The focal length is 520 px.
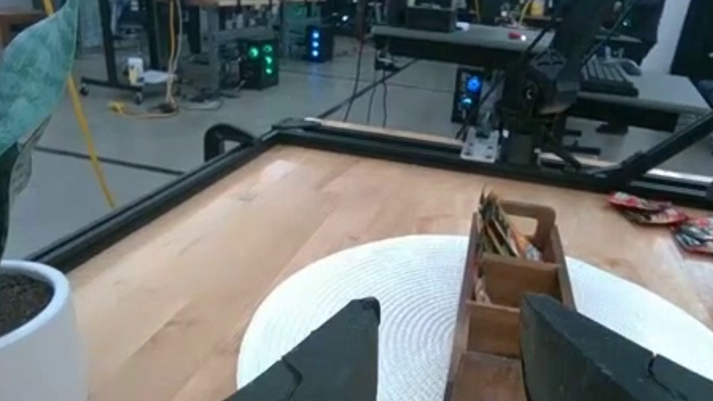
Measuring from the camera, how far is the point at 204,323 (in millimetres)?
390

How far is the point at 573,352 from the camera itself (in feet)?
0.247

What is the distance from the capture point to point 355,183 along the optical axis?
0.672 metres

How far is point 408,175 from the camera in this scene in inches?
27.85

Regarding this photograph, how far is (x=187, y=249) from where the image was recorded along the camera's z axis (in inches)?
19.43

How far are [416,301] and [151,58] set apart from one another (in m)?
3.984

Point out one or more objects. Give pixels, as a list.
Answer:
- tray (497,323)

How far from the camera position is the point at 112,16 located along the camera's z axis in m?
4.004

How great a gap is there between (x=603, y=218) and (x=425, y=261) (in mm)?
265

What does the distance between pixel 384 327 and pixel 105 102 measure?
153.62 inches

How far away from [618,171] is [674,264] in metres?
0.202

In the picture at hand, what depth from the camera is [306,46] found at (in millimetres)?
4530

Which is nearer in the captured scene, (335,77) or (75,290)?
(75,290)

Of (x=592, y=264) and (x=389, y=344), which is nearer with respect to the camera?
(x=389, y=344)

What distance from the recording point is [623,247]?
53.2 cm

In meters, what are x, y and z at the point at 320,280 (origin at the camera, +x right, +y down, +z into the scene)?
(-0.030, 0.070, 0.446)

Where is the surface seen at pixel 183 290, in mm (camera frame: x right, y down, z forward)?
(-140, 74, 431)

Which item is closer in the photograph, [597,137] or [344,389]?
[344,389]
